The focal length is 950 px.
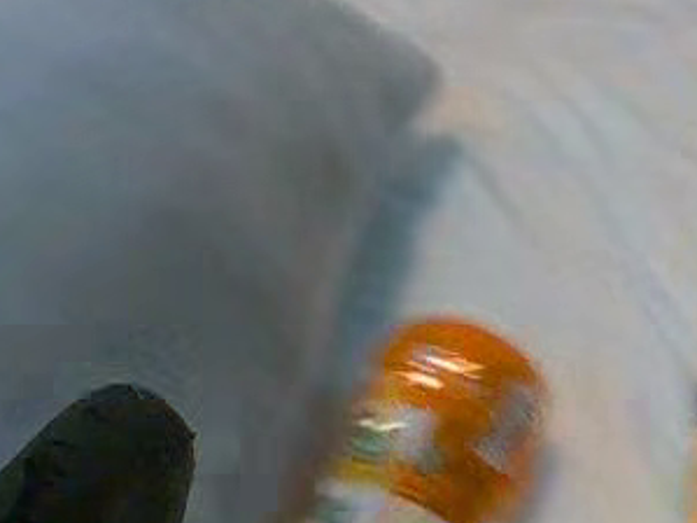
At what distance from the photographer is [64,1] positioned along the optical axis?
248 mm

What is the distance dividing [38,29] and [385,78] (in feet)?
0.523

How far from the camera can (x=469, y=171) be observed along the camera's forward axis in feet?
1.378

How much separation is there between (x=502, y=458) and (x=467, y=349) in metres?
0.033

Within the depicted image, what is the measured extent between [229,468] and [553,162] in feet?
0.854

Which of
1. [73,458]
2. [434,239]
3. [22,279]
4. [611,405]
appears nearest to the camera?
[73,458]

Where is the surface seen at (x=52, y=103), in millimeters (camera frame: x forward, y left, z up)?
(211, 63, 33)

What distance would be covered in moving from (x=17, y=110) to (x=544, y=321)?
0.672ft

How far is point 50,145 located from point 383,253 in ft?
0.648

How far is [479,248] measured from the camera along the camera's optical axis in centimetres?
38.0

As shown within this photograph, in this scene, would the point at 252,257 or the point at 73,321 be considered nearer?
the point at 73,321

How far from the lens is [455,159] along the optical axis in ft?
1.407

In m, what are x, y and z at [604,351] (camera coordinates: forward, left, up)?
(0.327, -0.091, -0.032)

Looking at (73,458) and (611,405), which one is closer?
(73,458)

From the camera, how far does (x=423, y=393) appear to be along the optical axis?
0.836 feet

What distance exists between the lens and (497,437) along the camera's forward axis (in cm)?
25.2

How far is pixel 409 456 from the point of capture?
24.3cm

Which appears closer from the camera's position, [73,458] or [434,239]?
[73,458]

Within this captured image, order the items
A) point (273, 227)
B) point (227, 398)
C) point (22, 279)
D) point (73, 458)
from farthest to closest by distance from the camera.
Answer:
1. point (273, 227)
2. point (227, 398)
3. point (22, 279)
4. point (73, 458)

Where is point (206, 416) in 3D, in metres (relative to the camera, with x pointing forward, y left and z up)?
(0.201, 0.030, -0.033)

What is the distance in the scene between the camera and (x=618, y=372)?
0.319 m

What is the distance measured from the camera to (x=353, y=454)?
24.9cm

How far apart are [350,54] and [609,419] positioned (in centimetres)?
15.5
